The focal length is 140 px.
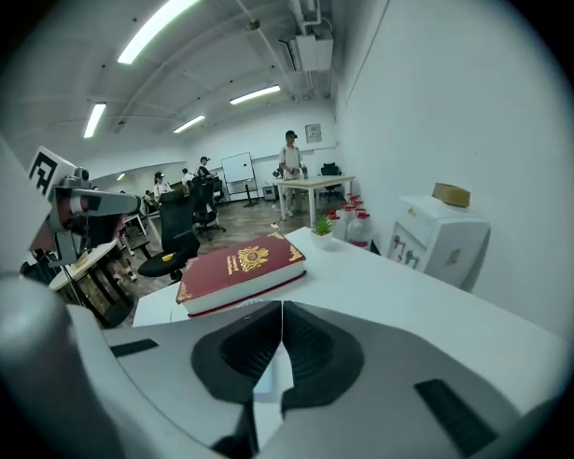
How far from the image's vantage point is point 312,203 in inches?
77.76

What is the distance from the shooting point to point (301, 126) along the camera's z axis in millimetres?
4023

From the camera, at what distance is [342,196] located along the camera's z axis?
13.554 ft

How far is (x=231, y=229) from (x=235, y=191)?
10.091ft

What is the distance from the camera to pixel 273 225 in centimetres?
268.7

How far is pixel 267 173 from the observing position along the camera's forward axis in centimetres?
494.8

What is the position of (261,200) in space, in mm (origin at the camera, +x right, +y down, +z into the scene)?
(-936, -1098, 5157)

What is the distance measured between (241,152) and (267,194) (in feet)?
6.28

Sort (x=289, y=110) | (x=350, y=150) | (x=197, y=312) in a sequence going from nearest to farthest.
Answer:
1. (x=197, y=312)
2. (x=350, y=150)
3. (x=289, y=110)

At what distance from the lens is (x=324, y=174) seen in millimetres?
4233

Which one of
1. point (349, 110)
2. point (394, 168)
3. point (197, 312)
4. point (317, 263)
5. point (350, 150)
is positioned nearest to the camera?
point (197, 312)

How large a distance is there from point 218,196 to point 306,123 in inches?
167.47

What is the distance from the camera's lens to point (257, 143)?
14.713ft

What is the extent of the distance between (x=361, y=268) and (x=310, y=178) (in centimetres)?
254.8

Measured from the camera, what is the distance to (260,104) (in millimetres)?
3717

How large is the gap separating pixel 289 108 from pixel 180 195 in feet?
14.71

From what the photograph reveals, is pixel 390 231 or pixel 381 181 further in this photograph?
pixel 381 181

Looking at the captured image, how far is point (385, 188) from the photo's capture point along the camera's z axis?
1.24 metres

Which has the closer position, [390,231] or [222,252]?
[222,252]

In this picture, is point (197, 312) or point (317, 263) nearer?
point (197, 312)

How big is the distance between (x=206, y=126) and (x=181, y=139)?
1420 mm

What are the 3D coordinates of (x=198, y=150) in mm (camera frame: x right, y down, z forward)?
(-3677, -3315, 4882)

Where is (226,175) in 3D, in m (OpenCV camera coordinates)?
(-2.340, -2.090, 5.040)
